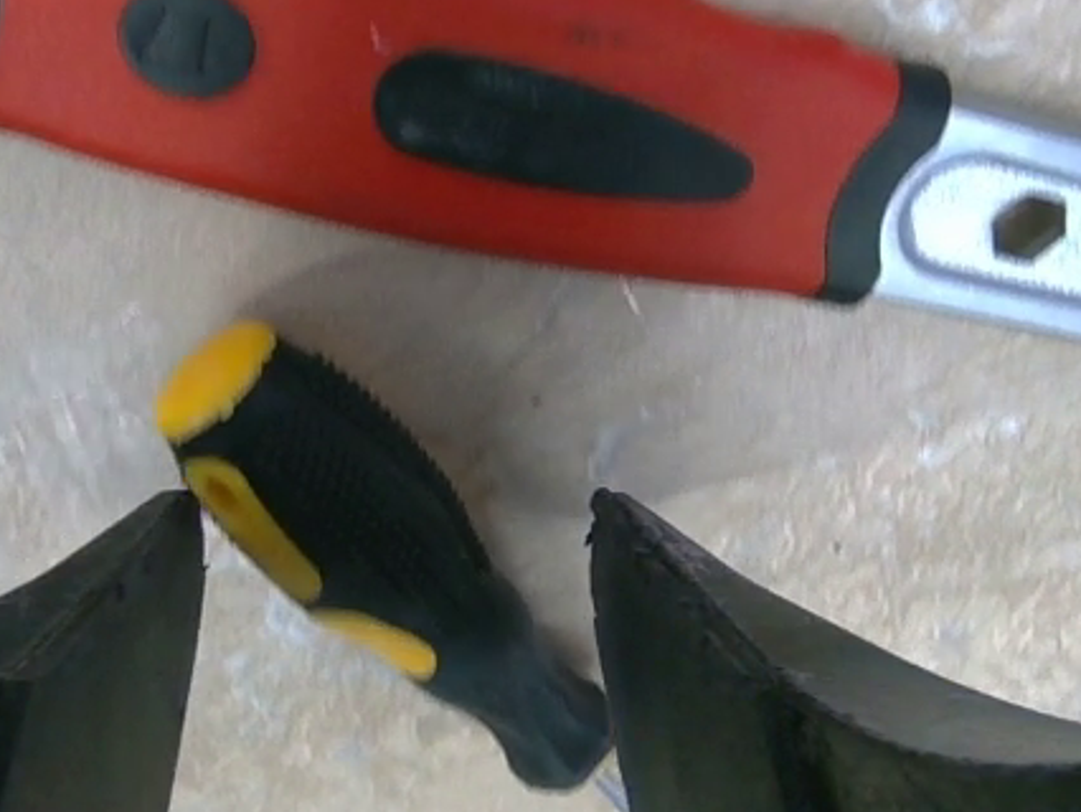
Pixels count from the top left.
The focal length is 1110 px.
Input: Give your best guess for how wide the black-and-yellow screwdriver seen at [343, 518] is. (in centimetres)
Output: ~2.3 centimetres.
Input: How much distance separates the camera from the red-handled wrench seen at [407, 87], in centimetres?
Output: ~11.4 centimetres.
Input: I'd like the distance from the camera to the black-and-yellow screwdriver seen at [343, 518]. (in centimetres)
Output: ~13.1 centimetres.
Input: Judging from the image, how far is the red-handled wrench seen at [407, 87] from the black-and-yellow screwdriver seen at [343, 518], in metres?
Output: ~0.051 metres.
